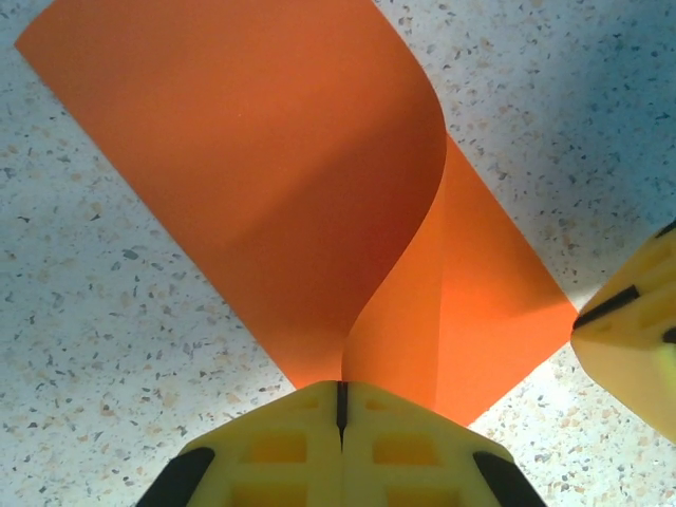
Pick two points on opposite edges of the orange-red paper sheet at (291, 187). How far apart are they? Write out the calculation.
Actual size: about 10.0 cm
Endpoints: (197, 265), (425, 77)
Size in pixels = sqrt((425 - 197)^2 + (265 - 77)^2) = 296 px
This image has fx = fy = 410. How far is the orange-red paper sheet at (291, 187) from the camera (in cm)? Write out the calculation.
Distance = focal length * actual size / size in pixels = 410 * 10.0 / 296 = 13.9 cm
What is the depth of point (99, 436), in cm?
13.4
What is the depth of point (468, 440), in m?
0.065
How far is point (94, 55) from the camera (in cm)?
13.0
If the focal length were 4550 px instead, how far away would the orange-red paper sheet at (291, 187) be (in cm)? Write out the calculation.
Distance = focal length * actual size / size in pixels = 4550 * 10.0 / 296 = 153.7 cm
